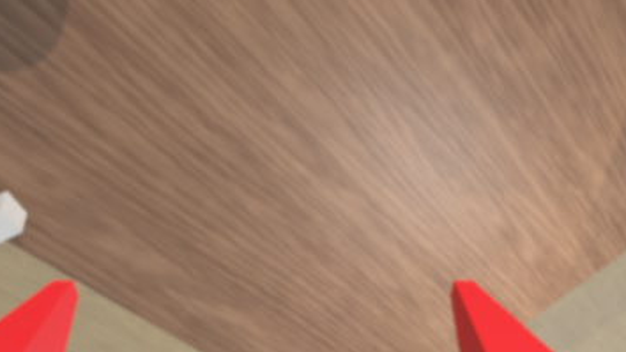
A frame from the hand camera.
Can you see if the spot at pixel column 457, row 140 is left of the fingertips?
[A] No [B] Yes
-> [A] No
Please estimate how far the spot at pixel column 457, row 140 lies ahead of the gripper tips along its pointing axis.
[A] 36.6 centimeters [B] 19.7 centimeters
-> [A] 36.6 centimeters
